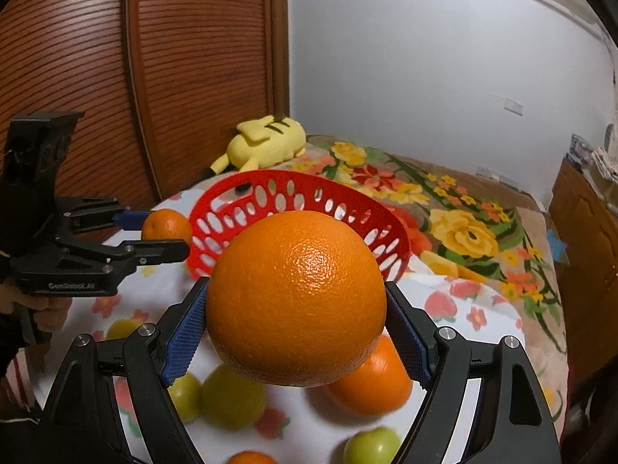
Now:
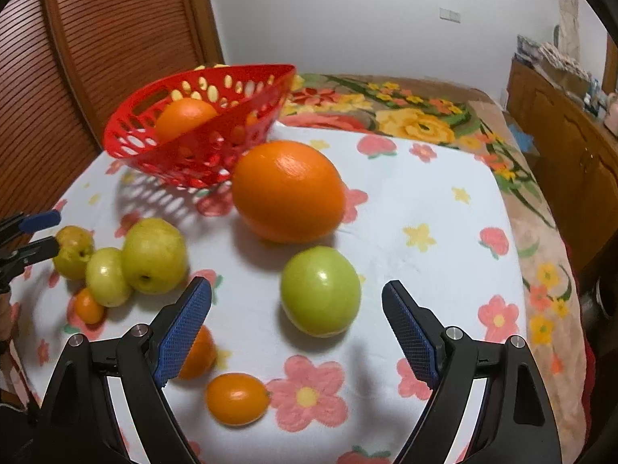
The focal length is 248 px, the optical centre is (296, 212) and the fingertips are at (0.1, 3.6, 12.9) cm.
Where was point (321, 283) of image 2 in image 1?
[380, 454]
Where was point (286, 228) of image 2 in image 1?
[354, 404]
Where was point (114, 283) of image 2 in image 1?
[188, 402]
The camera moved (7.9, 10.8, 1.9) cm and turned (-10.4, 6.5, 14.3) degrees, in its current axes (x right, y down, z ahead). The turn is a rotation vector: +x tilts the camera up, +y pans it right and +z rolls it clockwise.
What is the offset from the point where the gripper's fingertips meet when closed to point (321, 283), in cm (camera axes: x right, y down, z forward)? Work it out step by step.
Same point in image 1: (380, 454)
Lens distortion: too large to triangulate
Depth by eye ≈ 12.9 cm
Right of the camera = (x − centre x) × depth ÷ focal length = (321 − 296) × 12.9 ÷ 248 = 1.3 cm
Down from the camera = (y − centre y) × depth ÷ focal length = (283 − 212) × 12.9 ÷ 248 = 3.7 cm
Offset = (right, down, depth) − fingertips = (1.3, 3.7, 12.9) − (0.1, 3.6, 12.9) = (1.2, 0.1, 0.0) cm
Between the fingers? yes
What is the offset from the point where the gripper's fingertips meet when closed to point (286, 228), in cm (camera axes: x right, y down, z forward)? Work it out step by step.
Same point in image 1: (354, 404)
Lens distortion: too large to triangulate
Depth by eye ≈ 16.7 cm
Right of the camera = (x − centre x) × depth ÷ focal length = (286 − 296) × 16.7 ÷ 248 = -0.7 cm
Down from the camera = (y − centre y) × depth ÷ focal length = (228 − 212) × 16.7 ÷ 248 = 1.1 cm
Offset = (right, down, depth) − fingertips = (-0.7, 1.1, 16.7) − (0.1, 3.6, 12.9) = (-0.8, -2.5, 3.8) cm
Between the fingers? no
